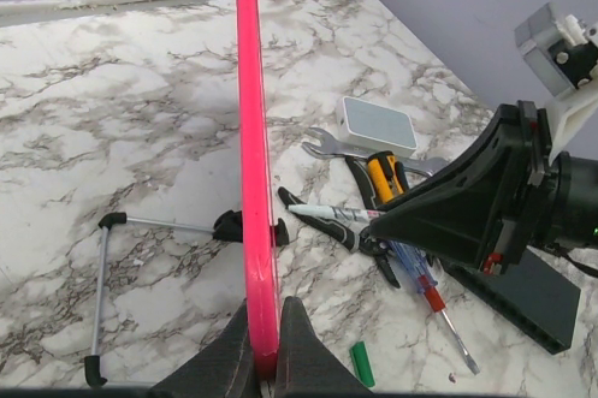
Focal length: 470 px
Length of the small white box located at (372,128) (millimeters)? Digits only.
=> 107
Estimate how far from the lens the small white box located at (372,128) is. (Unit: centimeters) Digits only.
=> 59.4
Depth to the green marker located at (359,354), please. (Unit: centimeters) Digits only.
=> 43.3
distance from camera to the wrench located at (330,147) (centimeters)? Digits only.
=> 57.2
